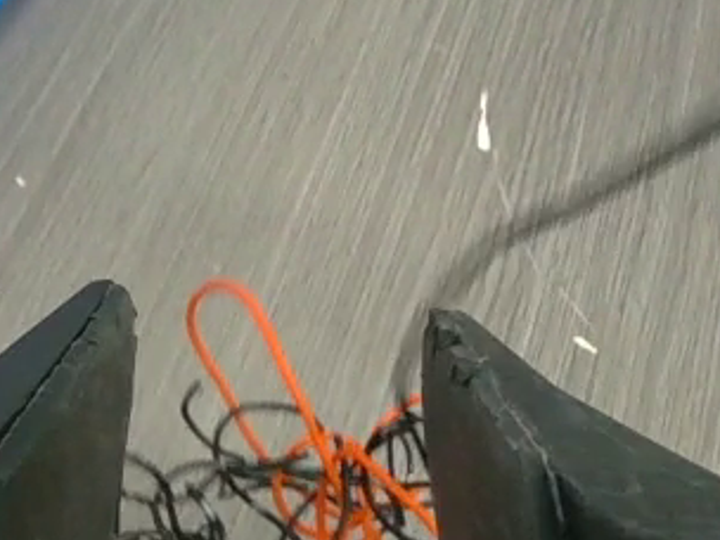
Input: i need the depth for pixel (706, 140)
Output: 38.6 centimetres
Input: i need the depth for pixel (685, 181)
Output: 37.6 centimetres
Input: i need the depth for pixel (486, 363)
Output: 11.5 centimetres
Input: i need the depth for pixel (474, 410)
Output: 10.5 centimetres
Input: i need the depth for pixel (640, 467)
Output: 8.8 centimetres
